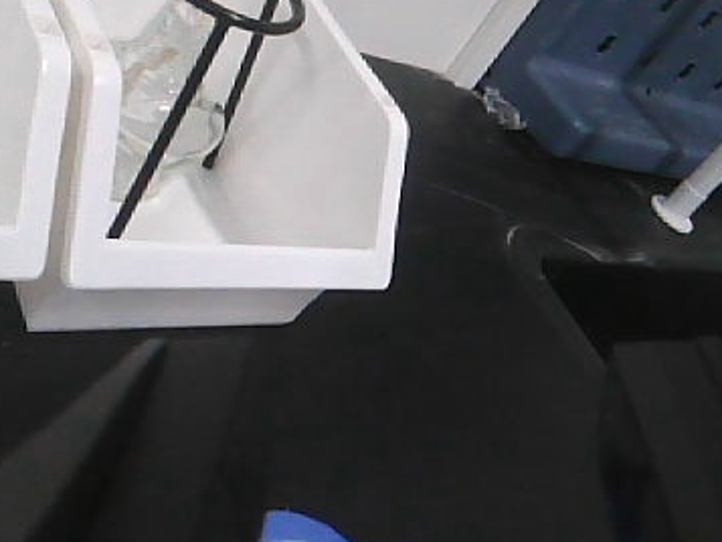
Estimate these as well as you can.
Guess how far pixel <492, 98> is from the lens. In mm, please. 804
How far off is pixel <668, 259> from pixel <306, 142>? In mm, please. 430
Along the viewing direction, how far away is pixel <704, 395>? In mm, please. 115
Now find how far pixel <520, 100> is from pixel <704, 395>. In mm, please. 697
